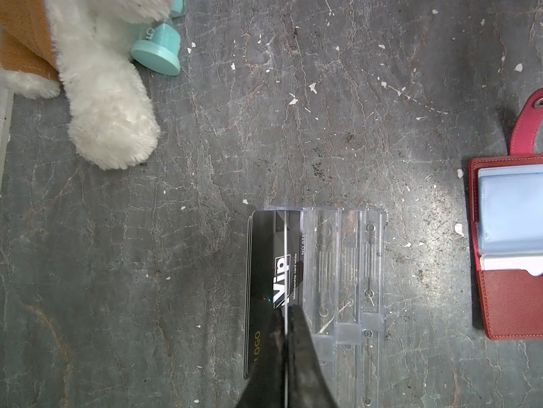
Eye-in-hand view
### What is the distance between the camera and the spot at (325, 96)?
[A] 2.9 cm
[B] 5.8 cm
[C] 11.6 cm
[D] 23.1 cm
[D]

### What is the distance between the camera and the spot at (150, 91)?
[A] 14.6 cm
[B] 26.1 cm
[B]

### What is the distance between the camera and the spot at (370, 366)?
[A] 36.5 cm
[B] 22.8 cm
[B]

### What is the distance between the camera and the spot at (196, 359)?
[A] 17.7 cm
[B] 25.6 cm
[B]

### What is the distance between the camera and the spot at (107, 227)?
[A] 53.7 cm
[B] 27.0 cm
[B]

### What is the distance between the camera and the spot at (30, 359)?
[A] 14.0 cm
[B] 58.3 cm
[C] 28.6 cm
[C]

